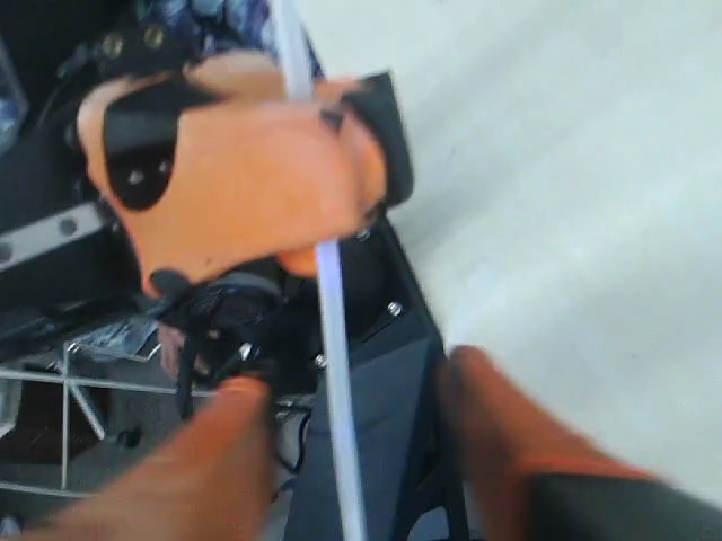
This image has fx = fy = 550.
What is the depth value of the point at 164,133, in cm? 15.1
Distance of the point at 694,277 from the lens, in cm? 30.4
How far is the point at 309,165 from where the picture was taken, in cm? 14.0
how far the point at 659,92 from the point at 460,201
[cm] 14.4
